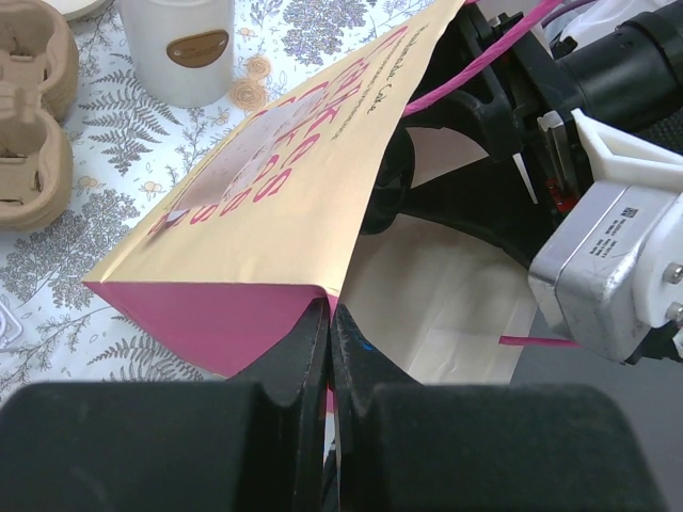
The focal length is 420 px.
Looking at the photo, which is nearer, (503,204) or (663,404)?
(503,204)

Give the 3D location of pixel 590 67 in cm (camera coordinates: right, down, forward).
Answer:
(9.9, -7.4, 16.0)

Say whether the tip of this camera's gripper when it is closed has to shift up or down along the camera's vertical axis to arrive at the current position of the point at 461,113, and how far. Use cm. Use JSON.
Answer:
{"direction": "up", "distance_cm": 7.2}

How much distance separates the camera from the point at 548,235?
20.2 cm

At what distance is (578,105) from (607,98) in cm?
2.4

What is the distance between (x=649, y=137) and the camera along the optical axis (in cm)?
16.2

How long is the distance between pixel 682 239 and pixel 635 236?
11mm

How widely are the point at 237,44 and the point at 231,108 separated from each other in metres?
0.089

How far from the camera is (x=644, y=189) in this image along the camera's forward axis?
113 mm

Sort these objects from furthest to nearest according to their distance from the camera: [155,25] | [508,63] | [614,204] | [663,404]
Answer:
[663,404]
[155,25]
[508,63]
[614,204]

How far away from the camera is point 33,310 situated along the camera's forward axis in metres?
0.364

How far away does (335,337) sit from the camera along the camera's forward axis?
10.7 centimetres

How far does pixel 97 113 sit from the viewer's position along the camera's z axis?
1.397 ft

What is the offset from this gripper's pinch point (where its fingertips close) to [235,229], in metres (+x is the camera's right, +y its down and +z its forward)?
(-0.042, -0.031, 0.037)

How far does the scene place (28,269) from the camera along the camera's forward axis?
0.372 m

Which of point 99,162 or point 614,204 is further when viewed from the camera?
point 99,162

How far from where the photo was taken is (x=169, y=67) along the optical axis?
0.392 m

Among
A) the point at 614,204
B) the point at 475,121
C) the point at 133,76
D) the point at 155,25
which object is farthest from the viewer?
the point at 133,76

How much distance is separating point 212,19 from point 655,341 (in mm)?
387

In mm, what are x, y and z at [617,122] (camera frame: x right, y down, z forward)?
(109, -53, 159)

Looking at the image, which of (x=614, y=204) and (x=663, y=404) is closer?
(x=614, y=204)

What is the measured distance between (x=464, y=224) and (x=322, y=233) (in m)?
0.122

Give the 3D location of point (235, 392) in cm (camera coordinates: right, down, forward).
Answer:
(-0.8, 1.1, 3.4)

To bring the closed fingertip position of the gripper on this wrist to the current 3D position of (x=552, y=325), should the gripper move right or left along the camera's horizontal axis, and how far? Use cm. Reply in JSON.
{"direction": "right", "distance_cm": 7.2}

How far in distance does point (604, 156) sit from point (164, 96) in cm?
42.7

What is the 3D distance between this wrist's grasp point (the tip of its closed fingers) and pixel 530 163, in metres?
0.114

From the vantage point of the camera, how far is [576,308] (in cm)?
11.7
